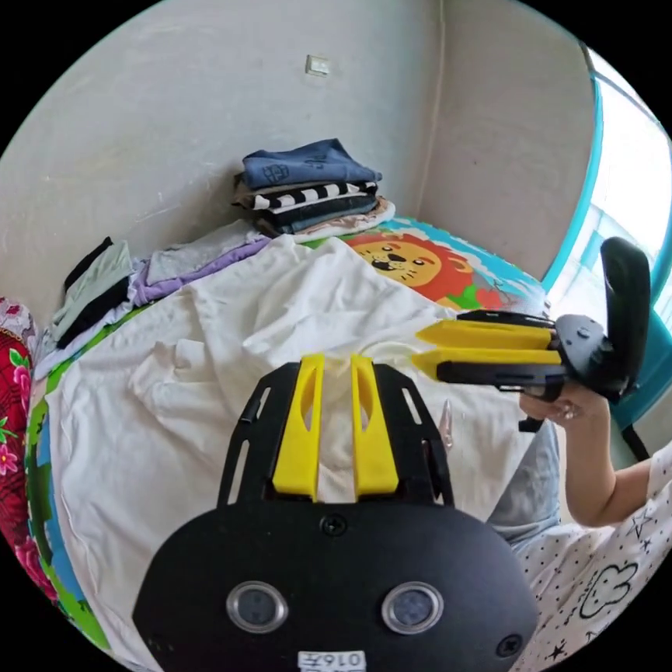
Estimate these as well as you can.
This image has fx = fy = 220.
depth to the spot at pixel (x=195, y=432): 213 mm
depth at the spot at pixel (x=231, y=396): 232 mm
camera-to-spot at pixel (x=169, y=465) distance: 190 mm
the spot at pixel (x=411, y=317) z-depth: 369 mm
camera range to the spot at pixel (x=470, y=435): 220 mm
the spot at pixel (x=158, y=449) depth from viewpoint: 201 mm
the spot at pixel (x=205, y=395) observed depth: 238 mm
